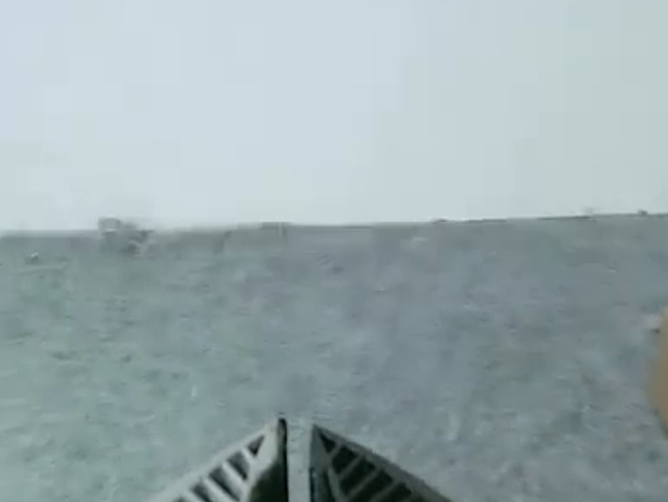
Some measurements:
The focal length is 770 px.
Between the spot at pixel (14, 475) and the spot at pixel (315, 291), how much farther out is the latter, in cm?
9.1 cm

distance camera the spot at pixel (608, 415)
I need it in cm.
34.9 cm

Verify: the spot at pixel (148, 169) has smaller depth from the camera than the spot at pixel (124, 317).
No

Estimate the camera's range to the plain wall at (340, 47). I need it in cm.
46.6 cm

Let me know the depth of the spot at pixel (351, 277). I need it in cm.
45.4 cm

